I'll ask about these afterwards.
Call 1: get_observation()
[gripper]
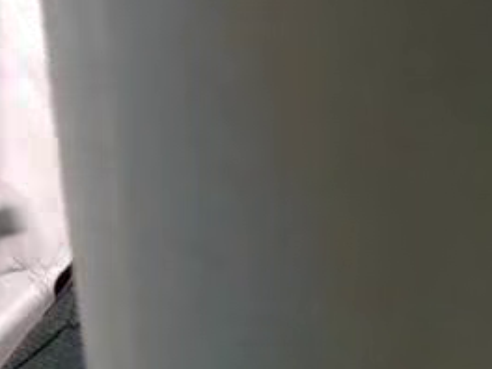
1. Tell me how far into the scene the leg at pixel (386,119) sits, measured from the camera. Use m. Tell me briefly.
Looks like 0.040 meters.
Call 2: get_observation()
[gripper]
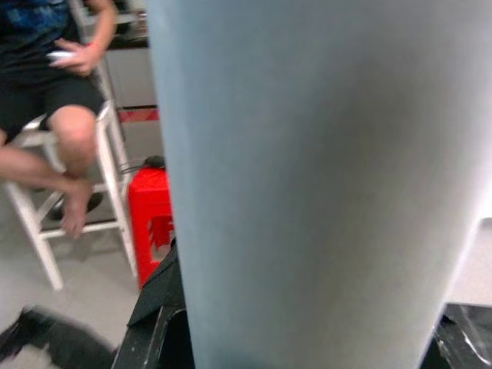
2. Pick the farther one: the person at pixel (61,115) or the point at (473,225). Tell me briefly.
The person at pixel (61,115).
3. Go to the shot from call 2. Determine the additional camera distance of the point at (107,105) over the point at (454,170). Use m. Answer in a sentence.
Depth difference is 0.993 meters.
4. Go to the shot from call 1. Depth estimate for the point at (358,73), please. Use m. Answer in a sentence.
The depth is 0.039 meters.
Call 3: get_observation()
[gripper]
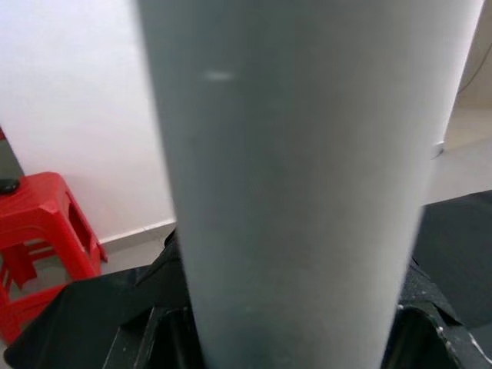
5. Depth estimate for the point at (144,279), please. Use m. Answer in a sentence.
I'd estimate 0.071 meters.
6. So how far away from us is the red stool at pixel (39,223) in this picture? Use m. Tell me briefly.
0.838 meters from the camera.
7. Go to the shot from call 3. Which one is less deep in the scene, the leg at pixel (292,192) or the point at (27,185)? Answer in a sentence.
It looks like the leg at pixel (292,192) is nearer.
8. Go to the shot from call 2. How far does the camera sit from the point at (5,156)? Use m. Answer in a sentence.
It's roughly 0.868 meters from the lens.
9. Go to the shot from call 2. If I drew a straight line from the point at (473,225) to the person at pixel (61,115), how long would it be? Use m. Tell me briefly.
Best guess: 1.015 meters.
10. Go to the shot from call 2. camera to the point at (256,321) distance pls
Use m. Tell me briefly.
Somewhere near 0.054 meters.
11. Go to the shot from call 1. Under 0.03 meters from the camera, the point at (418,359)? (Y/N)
N
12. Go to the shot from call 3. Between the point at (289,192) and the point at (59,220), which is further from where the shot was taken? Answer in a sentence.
The point at (59,220) lies farther out.
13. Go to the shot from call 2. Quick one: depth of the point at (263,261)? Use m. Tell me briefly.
Roughly 0.049 meters from the viewpoint.
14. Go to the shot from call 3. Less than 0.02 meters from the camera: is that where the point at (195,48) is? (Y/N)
N
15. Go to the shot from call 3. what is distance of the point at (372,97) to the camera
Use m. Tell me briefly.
Around 0.041 meters.
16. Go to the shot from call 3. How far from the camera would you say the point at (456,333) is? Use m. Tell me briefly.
Somewhere near 0.061 meters.
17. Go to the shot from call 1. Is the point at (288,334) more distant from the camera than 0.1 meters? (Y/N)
N
